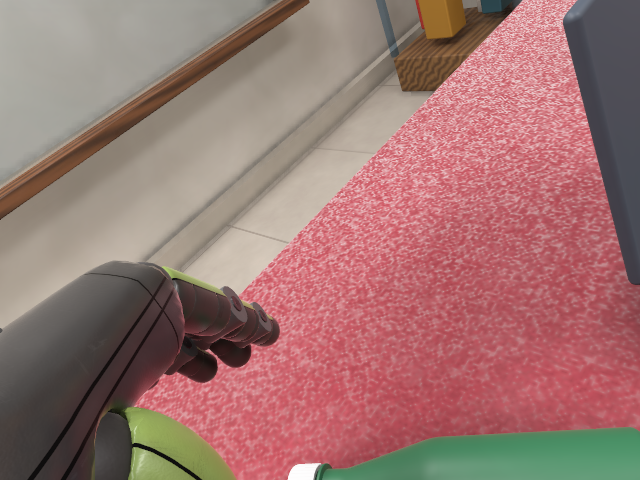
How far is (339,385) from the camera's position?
358 millimetres

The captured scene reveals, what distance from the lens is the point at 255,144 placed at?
2242 millimetres

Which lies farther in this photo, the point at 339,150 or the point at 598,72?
the point at 339,150

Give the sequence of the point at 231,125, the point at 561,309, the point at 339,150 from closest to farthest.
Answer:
1. the point at 561,309
2. the point at 231,125
3. the point at 339,150

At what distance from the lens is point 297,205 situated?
80.42 inches

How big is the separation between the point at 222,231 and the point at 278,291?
168.5 centimetres

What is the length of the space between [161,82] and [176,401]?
1.557 m

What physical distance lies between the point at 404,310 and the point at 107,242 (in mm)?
1683

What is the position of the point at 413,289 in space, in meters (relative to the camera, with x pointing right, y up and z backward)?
(0.077, -0.041, -0.403)

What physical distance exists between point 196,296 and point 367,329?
25.3cm

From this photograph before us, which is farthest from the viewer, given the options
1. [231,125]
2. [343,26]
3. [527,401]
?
[343,26]

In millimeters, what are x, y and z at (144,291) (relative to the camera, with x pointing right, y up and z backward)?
(-43, -13, -121)

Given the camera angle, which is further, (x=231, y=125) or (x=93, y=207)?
(x=231, y=125)

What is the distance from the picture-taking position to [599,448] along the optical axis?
220mm

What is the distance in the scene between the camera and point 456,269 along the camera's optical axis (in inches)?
15.85

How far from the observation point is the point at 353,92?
2549mm

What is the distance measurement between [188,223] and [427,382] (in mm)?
1852

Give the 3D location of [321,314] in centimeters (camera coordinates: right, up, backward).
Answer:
(0.1, -6.4, -41.9)

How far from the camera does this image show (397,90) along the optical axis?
2.543 m

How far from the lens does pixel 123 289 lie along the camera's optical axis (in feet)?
0.380

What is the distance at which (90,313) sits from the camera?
0.339 ft

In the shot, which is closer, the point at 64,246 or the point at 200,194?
the point at 64,246
